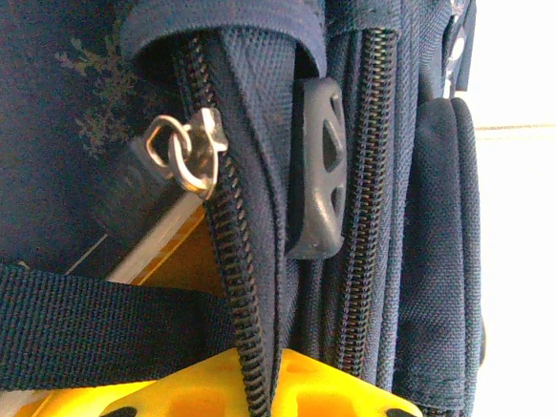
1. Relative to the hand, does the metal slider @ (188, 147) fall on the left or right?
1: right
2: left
2
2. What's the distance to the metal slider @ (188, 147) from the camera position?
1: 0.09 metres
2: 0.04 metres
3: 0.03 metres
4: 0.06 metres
4
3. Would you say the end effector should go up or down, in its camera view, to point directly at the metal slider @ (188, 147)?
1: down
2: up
2
